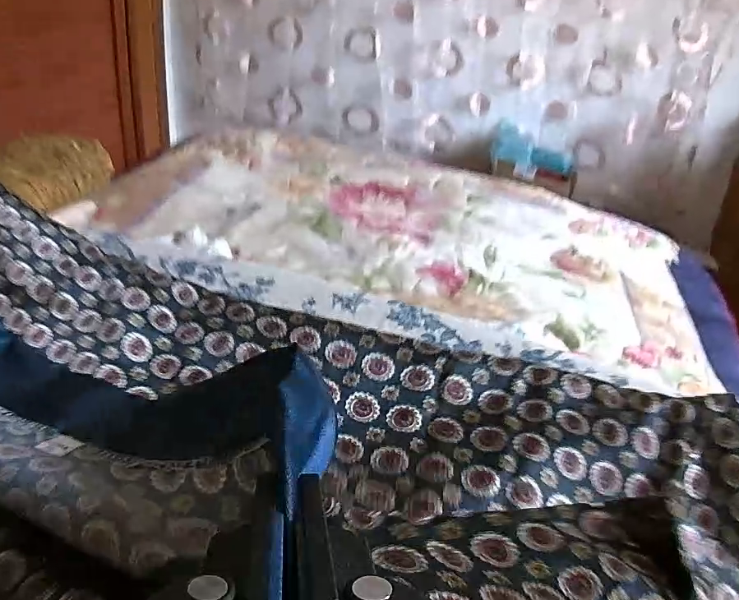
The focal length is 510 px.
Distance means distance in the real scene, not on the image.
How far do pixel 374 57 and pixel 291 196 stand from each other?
97.4 centimetres

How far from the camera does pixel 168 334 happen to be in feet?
0.860

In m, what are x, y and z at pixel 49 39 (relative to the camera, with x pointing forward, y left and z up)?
(0.810, 0.617, 0.564)

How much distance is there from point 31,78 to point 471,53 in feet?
4.636

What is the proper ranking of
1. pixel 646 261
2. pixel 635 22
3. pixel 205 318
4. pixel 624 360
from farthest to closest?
pixel 635 22 → pixel 646 261 → pixel 624 360 → pixel 205 318

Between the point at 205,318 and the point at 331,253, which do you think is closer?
the point at 205,318

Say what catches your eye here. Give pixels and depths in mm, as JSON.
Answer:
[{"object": "bed", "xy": [454, 245], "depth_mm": 971}]

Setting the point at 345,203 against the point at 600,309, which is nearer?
the point at 600,309

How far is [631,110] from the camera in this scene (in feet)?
5.221

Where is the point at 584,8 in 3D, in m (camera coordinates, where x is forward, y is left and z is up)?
(1.472, -0.779, 1.019)

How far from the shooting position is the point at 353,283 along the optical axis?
0.816 m

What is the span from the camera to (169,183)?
3.291 feet

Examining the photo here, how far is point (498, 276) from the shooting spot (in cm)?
89.6

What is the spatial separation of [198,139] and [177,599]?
134.3cm

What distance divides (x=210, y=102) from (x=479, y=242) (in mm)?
1492

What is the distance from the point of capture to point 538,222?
1129 mm

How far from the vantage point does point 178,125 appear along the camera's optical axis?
6.757 feet

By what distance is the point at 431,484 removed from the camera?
20.9cm
